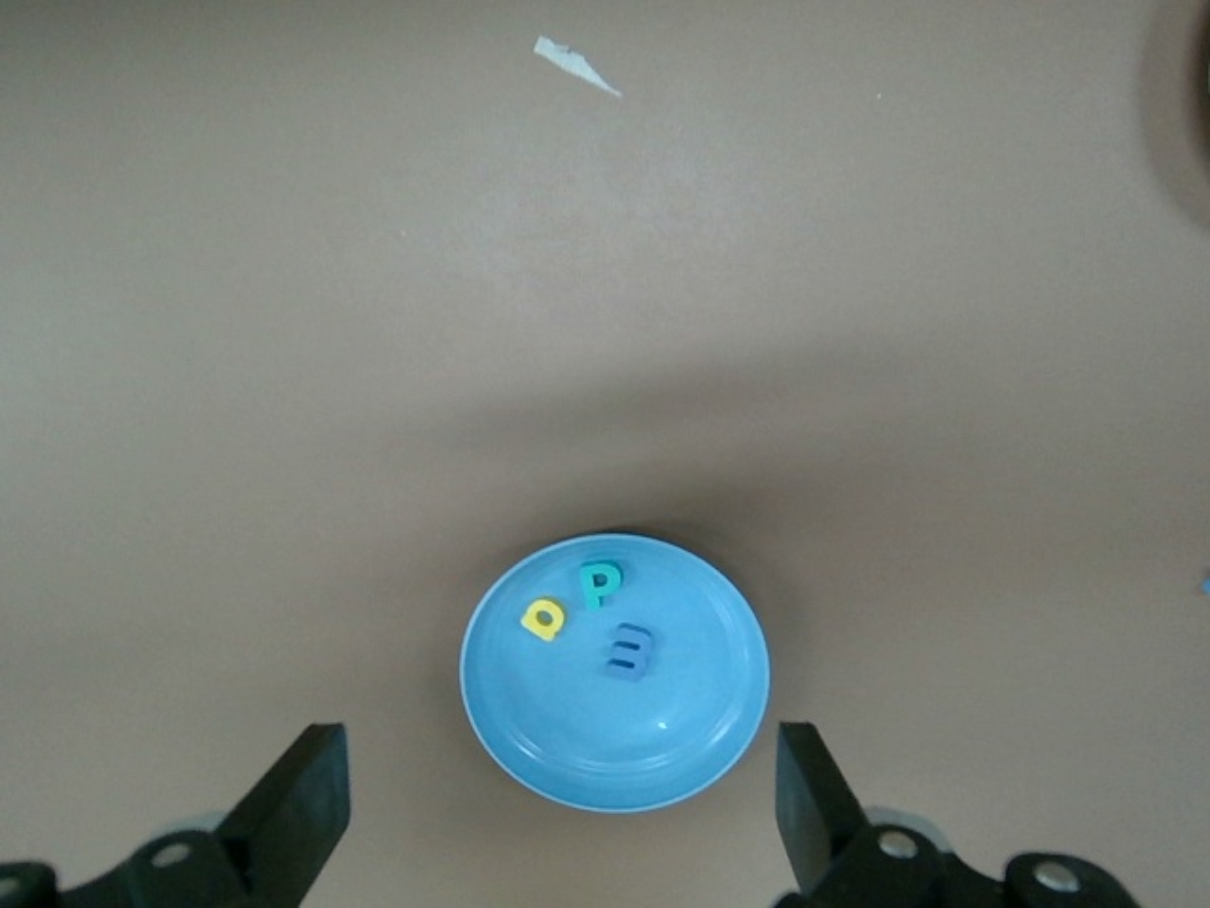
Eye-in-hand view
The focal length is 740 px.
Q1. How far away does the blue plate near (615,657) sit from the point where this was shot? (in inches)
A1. The blue plate near (615,657) sits about 18.9in away.

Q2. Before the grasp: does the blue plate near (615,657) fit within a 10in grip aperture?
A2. Yep

